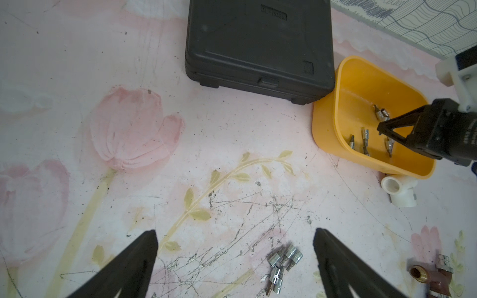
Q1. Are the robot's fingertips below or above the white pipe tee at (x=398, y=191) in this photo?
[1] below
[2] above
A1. [1] below

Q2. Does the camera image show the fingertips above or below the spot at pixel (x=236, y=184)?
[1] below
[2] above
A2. [1] below

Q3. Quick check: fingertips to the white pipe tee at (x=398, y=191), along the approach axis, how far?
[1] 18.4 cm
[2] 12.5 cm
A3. [1] 18.4 cm

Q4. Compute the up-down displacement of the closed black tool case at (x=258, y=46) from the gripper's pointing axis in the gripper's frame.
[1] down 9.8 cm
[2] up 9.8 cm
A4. [2] up 9.8 cm

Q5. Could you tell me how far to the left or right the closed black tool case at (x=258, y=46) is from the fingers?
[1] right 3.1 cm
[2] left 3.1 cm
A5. [1] right 3.1 cm

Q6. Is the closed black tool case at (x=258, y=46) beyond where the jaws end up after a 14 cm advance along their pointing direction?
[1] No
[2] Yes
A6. [2] Yes

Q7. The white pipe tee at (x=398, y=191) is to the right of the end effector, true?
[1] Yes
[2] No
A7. [1] Yes

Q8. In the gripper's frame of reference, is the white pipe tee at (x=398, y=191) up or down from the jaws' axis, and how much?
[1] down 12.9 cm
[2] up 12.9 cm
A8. [1] down 12.9 cm

